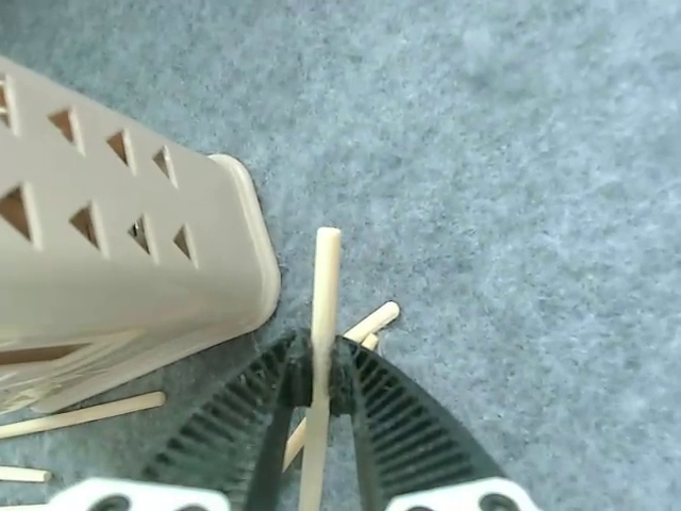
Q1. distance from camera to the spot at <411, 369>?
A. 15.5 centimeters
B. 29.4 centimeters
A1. A

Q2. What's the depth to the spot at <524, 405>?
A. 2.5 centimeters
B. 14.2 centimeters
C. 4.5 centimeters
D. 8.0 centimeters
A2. B

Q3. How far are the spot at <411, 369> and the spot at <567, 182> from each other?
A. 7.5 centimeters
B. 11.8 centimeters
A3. A

